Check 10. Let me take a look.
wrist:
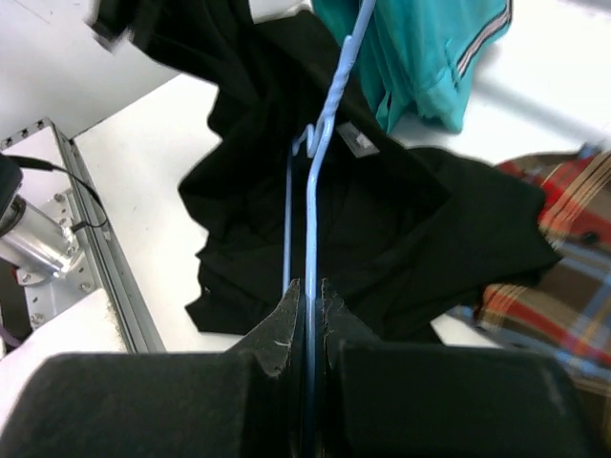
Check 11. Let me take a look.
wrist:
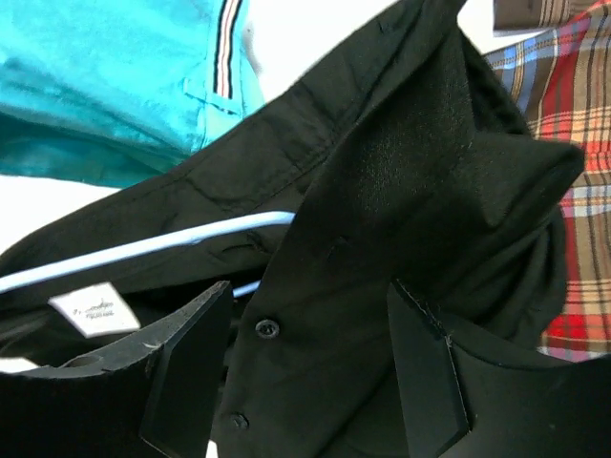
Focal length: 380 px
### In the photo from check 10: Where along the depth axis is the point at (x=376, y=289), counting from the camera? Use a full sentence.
The point at (x=376, y=289) is at a depth of 11.6 inches.

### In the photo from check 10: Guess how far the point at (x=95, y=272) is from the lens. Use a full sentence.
The camera sees the point at (x=95, y=272) at a depth of 17.2 inches.

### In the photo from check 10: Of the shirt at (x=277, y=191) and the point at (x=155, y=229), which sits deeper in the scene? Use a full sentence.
When the shirt at (x=277, y=191) and the point at (x=155, y=229) are compared by camera distance, the farther is the point at (x=155, y=229).

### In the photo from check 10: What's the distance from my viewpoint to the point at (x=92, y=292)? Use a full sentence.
The range from the camera to the point at (x=92, y=292) is 16.7 inches.

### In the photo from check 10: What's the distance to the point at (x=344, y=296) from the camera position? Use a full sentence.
The distance from the camera to the point at (x=344, y=296) is 11.2 inches.

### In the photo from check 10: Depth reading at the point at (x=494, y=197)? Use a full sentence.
By my estimate, the point at (x=494, y=197) is 12.8 inches from the camera.

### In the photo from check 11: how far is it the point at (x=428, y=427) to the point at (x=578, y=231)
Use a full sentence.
In the real scene, the point at (x=428, y=427) and the point at (x=578, y=231) are separated by 8.2 inches, point to point.

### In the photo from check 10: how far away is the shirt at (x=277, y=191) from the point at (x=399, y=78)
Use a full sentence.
The point at (x=399, y=78) and the shirt at (x=277, y=191) sit about 6.5 inches from each other.

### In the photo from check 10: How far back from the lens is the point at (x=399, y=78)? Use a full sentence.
Looking through the camera, the point at (x=399, y=78) is about 14.7 inches away.

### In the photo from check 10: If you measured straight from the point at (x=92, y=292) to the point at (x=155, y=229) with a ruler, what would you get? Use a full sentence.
From the point at (x=92, y=292) to the point at (x=155, y=229) it is 3.9 inches.

